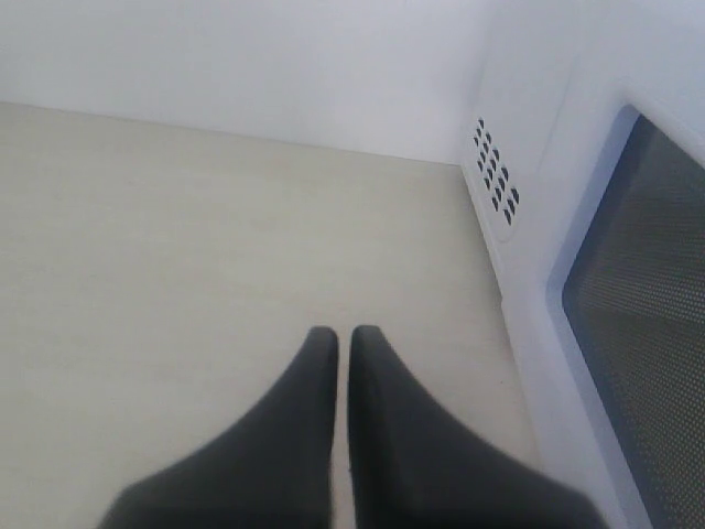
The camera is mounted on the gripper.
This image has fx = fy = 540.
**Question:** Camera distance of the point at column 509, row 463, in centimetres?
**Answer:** Approx. 7 cm

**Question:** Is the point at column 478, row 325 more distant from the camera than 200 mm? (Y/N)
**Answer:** Y

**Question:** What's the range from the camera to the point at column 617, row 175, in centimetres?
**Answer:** Approx. 32 cm

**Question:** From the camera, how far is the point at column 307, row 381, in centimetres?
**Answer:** Approx. 9 cm

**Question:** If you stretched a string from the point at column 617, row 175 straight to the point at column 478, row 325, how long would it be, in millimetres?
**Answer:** Approx. 162 mm

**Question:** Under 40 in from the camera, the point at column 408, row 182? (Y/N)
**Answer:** Y

